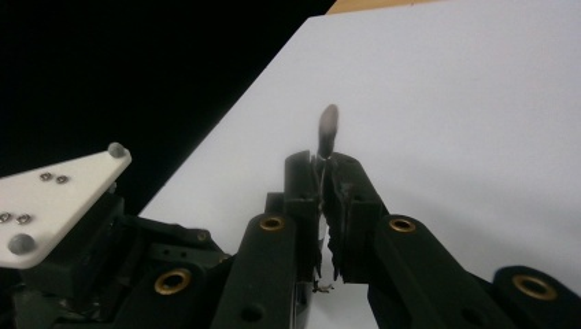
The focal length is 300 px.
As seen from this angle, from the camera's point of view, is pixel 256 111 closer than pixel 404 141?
No

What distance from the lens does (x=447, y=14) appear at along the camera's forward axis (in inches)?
13.05

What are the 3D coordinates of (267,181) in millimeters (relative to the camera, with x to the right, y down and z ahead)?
(-24, 19, 330)

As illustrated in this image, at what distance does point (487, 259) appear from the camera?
181 millimetres

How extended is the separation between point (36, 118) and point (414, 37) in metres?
0.682

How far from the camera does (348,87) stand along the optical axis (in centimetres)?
35.1

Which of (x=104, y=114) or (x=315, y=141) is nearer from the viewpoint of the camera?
(x=315, y=141)

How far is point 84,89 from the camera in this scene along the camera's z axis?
2.015 ft

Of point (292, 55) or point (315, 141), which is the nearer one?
point (315, 141)

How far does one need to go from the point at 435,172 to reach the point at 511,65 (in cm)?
11.8

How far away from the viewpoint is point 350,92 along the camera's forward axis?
0.344 m

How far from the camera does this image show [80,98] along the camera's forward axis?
613 millimetres

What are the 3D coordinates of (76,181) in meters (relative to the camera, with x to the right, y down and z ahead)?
(-0.089, 0.007, 0.124)

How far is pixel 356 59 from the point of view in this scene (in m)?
0.374

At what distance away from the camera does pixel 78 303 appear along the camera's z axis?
136 millimetres

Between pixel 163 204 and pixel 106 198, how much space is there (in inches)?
11.51

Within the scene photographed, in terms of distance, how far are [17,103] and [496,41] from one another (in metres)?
0.758

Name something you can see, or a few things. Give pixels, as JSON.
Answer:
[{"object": "rod", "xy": [329, 126]}]
